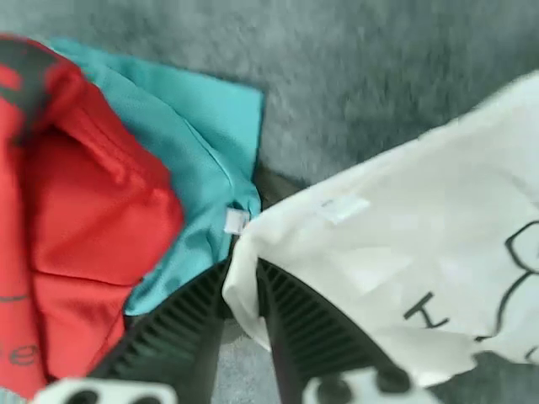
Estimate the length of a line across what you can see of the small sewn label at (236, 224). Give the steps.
Physical span ~ 1.4 cm
Edges: (235, 234), (239, 210)
Apparent span = sqrt((239 - 235)**2 + (234 - 210)**2) = 24 px
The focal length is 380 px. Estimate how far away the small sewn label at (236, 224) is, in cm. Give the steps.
Depth = focal length * physical span / apparent span = 380 * 1.4 / 24 = 22.2 cm
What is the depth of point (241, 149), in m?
0.228
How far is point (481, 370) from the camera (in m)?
0.243
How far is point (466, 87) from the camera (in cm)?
22.0
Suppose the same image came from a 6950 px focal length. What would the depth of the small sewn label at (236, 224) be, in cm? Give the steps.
Depth = focal length * physical span / apparent span = 6950 * 1.4 / 24 = 405.4 cm
